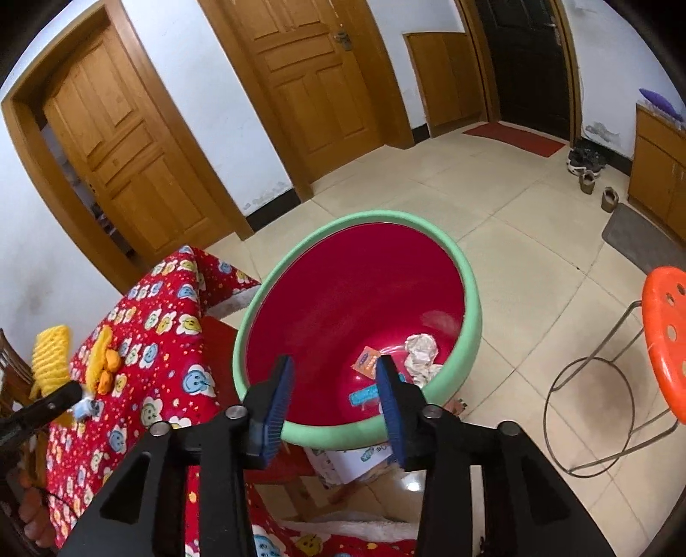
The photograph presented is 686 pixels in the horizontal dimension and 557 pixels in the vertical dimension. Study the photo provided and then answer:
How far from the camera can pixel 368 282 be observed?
0.356 m

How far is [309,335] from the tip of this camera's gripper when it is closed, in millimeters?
241

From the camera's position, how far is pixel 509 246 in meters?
0.845

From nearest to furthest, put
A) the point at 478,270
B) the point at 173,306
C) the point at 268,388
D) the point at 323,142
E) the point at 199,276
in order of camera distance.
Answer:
the point at 268,388 < the point at 173,306 < the point at 199,276 < the point at 478,270 < the point at 323,142

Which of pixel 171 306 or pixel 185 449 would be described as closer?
pixel 185 449

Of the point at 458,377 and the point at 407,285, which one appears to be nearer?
the point at 458,377

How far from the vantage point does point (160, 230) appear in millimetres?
1514

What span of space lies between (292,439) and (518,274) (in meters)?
0.901

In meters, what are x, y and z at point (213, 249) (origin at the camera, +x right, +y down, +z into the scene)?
(-0.853, -0.305, 1.663)

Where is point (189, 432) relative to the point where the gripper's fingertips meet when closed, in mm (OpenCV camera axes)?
(-49, 8, -63)

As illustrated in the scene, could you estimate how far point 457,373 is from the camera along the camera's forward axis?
156 mm

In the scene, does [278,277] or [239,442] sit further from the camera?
[278,277]

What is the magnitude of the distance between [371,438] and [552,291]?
0.864m

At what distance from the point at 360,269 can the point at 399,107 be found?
176.4 centimetres

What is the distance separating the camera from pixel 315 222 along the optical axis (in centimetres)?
140.7

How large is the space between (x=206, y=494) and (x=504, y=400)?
715mm

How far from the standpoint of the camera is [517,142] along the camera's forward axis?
4.485 feet

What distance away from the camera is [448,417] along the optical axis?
0.233 ft

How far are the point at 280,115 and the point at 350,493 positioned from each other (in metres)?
1.899

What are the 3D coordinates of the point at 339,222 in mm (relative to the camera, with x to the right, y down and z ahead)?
(2, -83, 302)

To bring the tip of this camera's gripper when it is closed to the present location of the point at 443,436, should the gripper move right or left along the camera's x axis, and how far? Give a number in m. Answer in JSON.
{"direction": "right", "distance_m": 0.029}

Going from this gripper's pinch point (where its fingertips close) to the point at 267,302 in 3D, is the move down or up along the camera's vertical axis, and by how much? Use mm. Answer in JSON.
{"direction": "up", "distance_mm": 25}

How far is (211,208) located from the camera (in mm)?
1530

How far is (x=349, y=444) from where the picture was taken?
15.1 cm

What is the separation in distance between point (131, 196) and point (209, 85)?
900 millimetres

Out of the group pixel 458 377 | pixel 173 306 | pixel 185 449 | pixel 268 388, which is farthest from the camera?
pixel 173 306

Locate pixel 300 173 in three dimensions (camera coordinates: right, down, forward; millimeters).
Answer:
(-228, -740, 1503)
